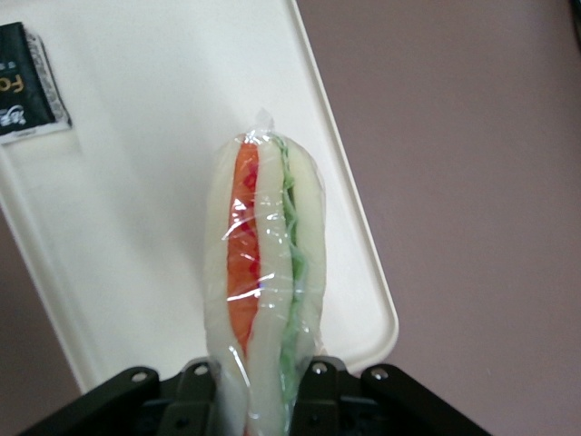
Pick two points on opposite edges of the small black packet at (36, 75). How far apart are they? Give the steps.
Physical size ≈ 7.6 cm
Endpoints: (36, 34), (36, 135)
Size in pixels = 135 - 34 = 101 px
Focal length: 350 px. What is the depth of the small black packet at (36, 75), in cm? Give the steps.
Depth = focal length * physical size / size in pixels = 350 * 7.6 / 101 = 26.3 cm
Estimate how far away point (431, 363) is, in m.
0.32
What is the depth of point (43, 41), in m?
0.27
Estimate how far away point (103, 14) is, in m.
0.27
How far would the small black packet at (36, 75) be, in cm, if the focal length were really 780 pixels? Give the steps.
Depth = focal length * physical size / size in pixels = 780 * 7.6 / 101 = 58.7 cm
